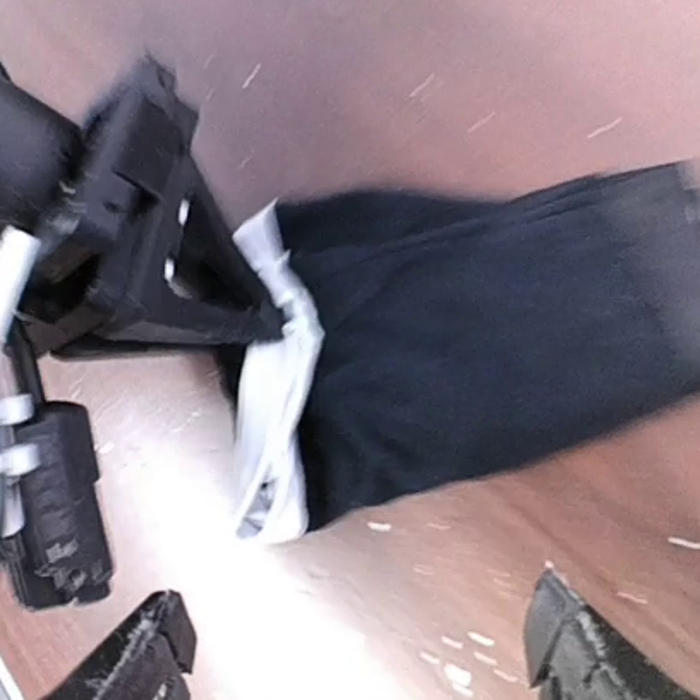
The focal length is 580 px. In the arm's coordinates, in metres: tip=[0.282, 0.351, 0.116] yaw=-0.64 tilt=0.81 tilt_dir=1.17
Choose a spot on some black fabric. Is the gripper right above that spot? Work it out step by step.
Black fabric: at (501, 331)
Spot straight below the gripper: (432, 573)
Gap right in the picture ≈ 0.028 m
Gap up in the picture ≈ 0.082 m
Picture right, in the arm's axes = (cos(yaw), sin(yaw)) = (cos(-0.64), sin(-0.64)) = (0.802, -0.597)
Picture up, in the arm's axes = (-sin(yaw), cos(yaw)) = (0.597, 0.802)
Move = gap right × picture right + gap up × picture up = 0.028 × (0.802, -0.597) + 0.082 × (0.597, 0.802) = (0.071, 0.049) m
Goal = tip + move = (0.282, 0.351) + (0.071, 0.049) = (0.353, 0.400) m
Distance to move = √(0.071² + 0.049²) = 0.086 m
Lined up (within 0.02 m)? 0.086 ≥ 0.02, so no
